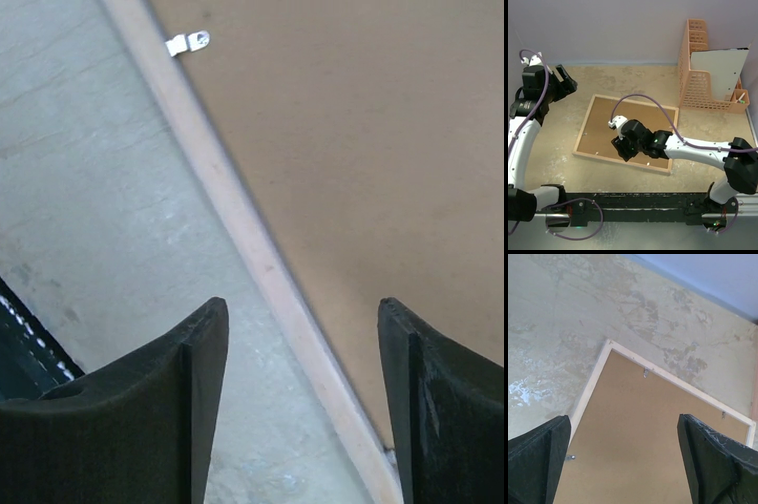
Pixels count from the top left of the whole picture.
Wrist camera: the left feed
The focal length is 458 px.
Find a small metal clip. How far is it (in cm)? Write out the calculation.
Location: (188, 43)
Edges: (167, 47), (208, 37)
Span in pixels = √((208 − 167)² + (47 − 37)²) = 42 px
Actual span ≈ 2.2 cm
Depth = focal length × actual span ÷ span in pixels = 458 × 2.2 ÷ 42 = 24.0 cm
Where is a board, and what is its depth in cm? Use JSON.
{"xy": [485, 157], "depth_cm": 22.1}
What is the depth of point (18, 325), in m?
0.258
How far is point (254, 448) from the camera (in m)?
0.258
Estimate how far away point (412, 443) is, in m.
0.104
